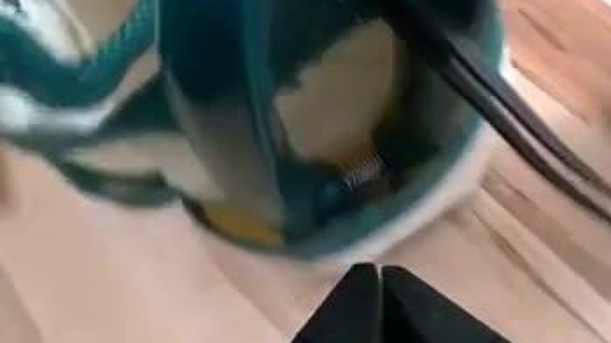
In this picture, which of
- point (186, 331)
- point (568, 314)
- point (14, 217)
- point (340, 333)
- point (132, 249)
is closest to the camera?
point (340, 333)

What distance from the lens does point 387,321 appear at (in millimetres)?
87

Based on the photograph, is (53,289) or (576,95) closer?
(576,95)

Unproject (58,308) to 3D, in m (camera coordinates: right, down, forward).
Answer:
(-0.113, 0.063, 0.263)

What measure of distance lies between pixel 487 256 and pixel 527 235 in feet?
0.054

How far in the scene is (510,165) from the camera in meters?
0.214

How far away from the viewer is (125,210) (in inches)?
10.51

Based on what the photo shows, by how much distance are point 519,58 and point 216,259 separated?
15.0 centimetres

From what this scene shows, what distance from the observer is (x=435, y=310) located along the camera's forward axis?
0.081 m

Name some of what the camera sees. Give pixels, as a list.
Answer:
- gardening bag (184, 67)

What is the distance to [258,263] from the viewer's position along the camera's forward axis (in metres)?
0.237

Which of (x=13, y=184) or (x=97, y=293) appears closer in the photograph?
(x=97, y=293)

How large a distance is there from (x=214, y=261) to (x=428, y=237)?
91 millimetres

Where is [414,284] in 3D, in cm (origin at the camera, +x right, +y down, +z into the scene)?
(1.8, 1.9, 9.3)

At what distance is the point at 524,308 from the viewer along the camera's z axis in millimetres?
198

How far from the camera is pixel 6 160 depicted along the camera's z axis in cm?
29.8

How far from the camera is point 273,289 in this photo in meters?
0.231

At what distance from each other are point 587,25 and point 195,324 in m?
0.200
